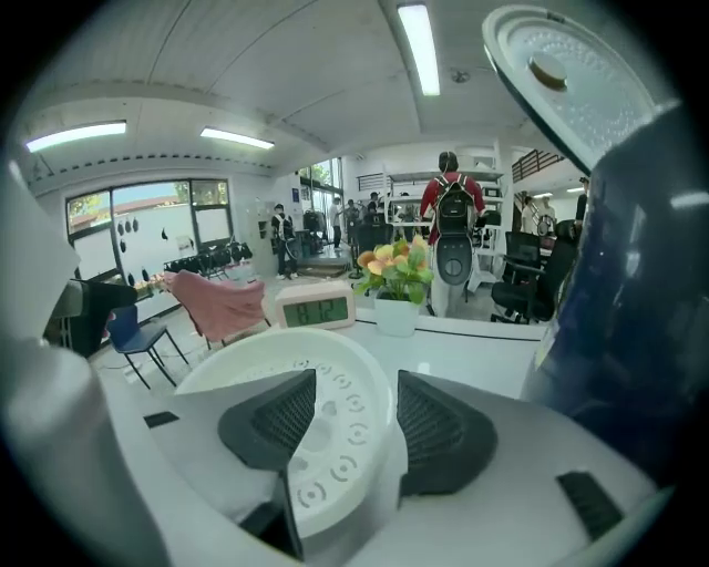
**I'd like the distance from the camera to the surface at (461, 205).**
119 centimeters.

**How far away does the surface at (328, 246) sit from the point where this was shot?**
I'd say 503 centimeters.

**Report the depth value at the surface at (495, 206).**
About 219 centimeters.

